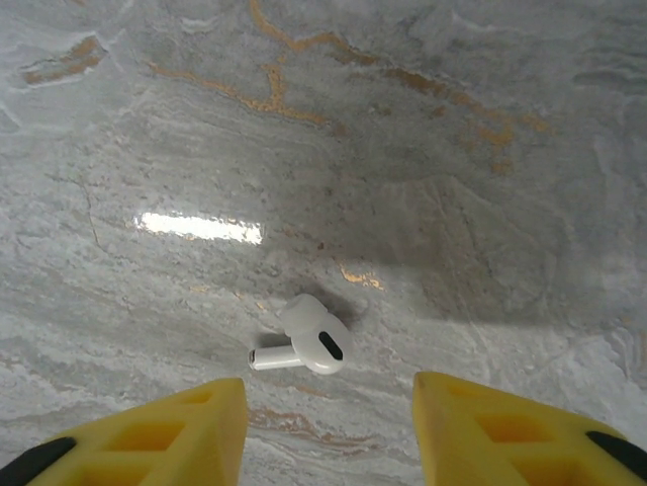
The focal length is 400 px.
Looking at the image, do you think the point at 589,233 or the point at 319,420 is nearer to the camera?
the point at 589,233

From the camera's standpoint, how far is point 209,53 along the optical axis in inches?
3.46

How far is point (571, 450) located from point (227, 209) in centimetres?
8.8

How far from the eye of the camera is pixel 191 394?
0.082 meters

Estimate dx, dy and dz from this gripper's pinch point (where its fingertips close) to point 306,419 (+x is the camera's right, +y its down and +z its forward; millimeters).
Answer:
(-7, 26, 42)

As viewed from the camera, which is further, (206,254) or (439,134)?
(206,254)

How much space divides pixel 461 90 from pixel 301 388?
0.327 feet

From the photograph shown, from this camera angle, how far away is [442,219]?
0.319 feet

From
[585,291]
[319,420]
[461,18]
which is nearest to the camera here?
[461,18]

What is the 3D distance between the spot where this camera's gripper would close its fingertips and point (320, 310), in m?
0.023

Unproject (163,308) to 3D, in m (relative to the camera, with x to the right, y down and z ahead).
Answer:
(-0.051, 0.021, 0.123)

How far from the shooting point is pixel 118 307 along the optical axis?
12.6cm

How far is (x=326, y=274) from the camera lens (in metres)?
0.109

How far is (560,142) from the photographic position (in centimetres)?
8.5

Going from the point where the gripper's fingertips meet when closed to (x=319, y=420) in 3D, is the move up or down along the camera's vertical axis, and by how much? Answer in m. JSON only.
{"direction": "down", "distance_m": 0.026}

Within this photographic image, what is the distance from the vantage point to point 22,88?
9.8 centimetres

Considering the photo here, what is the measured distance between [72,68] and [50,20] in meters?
0.010

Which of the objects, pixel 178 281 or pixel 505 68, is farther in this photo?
pixel 178 281

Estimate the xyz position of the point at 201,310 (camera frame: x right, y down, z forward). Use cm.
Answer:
(-3.8, 2.1, 12.1)

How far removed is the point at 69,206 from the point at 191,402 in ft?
0.234

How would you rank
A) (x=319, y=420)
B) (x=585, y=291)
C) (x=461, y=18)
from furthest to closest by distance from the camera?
(x=319, y=420) → (x=585, y=291) → (x=461, y=18)

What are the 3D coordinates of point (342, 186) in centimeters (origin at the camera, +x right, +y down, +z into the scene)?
(0.4, -1.4, 9.7)

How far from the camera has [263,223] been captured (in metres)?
0.105

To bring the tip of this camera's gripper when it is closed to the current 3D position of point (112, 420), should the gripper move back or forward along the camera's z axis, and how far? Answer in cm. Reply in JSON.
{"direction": "back", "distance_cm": 2.4}

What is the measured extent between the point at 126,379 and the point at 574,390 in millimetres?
147

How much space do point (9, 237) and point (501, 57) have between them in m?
0.144

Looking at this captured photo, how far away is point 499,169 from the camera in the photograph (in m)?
0.090
